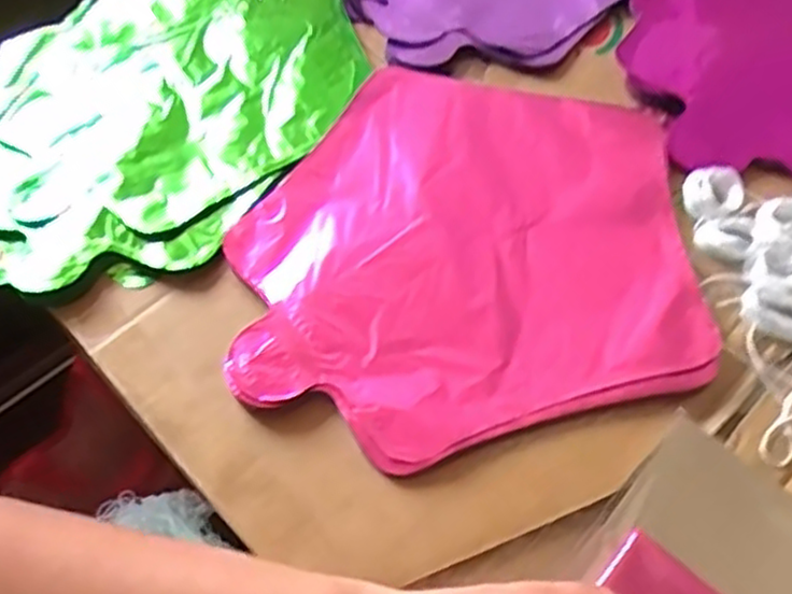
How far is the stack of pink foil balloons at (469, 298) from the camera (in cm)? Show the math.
Edge pixels: (227, 352), (721, 349)
Real span ≈ 25.8 cm
Span in the image = √((721 - 227)² + (352 - 349)²) = 494 px
Focal length ≈ 780 px
Distance = focal length × real span / span in the image = 780 × 25.8 / 494 = 40.7 cm
